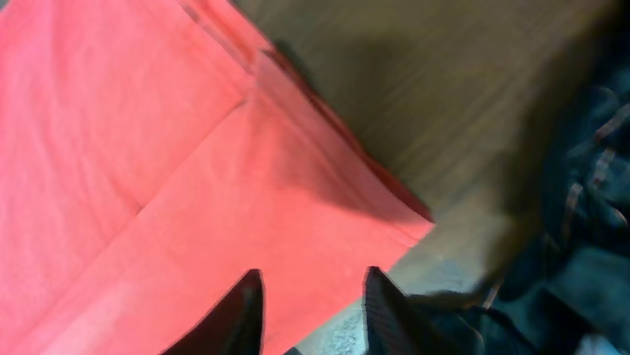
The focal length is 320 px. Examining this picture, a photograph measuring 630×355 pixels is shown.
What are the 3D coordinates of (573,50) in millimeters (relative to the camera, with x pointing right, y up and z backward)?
(129, 62, -156)

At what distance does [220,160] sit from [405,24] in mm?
139

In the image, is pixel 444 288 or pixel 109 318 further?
pixel 109 318

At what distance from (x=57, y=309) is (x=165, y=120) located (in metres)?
0.17

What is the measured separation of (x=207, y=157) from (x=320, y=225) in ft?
0.29

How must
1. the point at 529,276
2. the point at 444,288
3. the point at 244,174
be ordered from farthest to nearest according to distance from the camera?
the point at 244,174 → the point at 444,288 → the point at 529,276

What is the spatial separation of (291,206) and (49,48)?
249 mm

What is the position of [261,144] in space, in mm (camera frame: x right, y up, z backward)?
(-32, 20, -203)

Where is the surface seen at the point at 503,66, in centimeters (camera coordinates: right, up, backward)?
(9.9, 5.7, -16.5)

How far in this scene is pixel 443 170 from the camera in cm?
17.1

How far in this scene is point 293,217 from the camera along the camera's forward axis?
194 millimetres

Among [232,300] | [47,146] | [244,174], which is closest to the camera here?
[232,300]

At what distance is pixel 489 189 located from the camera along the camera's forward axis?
6.45 inches

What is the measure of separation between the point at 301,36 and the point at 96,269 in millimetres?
224

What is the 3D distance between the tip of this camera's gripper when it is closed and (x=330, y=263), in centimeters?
9.4

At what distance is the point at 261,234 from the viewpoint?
0.657 ft

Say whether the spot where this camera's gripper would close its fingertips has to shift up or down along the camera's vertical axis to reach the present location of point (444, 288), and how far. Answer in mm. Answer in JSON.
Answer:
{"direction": "down", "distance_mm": 24}

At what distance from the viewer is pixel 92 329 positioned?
23.6cm

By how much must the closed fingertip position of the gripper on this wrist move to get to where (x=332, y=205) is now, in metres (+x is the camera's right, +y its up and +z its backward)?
(0.012, 0.018, -0.093)

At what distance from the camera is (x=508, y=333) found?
14.2 centimetres

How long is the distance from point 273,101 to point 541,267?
165 mm

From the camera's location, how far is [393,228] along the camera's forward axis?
177mm

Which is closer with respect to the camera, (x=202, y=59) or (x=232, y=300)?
(x=232, y=300)

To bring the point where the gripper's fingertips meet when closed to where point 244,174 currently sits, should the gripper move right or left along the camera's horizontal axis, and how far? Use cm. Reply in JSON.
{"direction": "left", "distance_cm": 4.3}

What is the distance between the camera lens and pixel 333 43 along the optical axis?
192mm

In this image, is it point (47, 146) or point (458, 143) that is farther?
point (47, 146)

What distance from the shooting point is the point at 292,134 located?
0.646 ft
